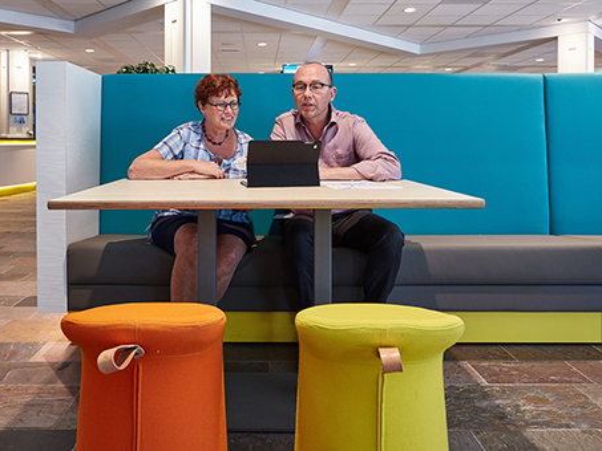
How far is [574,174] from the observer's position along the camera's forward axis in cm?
317

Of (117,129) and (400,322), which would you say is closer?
(400,322)

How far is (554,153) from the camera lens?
3191 millimetres

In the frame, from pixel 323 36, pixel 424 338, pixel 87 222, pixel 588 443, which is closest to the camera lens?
pixel 424 338

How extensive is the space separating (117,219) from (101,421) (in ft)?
6.02

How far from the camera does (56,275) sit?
2753 millimetres

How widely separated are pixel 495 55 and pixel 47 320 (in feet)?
40.7

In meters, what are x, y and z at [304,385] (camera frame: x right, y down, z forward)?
(0.01, 0.37, 1.50)

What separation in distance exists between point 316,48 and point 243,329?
11090 mm

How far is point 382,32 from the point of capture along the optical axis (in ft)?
38.6

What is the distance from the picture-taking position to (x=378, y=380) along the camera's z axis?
4.44 ft

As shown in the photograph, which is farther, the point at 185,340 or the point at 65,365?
the point at 65,365

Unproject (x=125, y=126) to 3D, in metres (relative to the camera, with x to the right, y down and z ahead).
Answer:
(-0.85, -0.48, 3.17)

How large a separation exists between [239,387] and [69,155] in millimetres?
1277

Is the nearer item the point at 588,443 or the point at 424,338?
the point at 424,338

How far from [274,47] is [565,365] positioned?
11.4m

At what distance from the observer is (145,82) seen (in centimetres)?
317

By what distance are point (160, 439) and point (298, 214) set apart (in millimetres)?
1346

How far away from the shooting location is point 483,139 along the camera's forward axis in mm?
3180

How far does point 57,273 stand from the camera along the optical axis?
275 centimetres

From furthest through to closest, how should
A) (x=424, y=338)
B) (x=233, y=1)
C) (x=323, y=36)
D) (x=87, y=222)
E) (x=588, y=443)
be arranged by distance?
(x=323, y=36), (x=233, y=1), (x=87, y=222), (x=588, y=443), (x=424, y=338)

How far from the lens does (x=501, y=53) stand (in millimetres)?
13437

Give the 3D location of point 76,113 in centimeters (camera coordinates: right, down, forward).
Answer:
(-97, -49, 284)
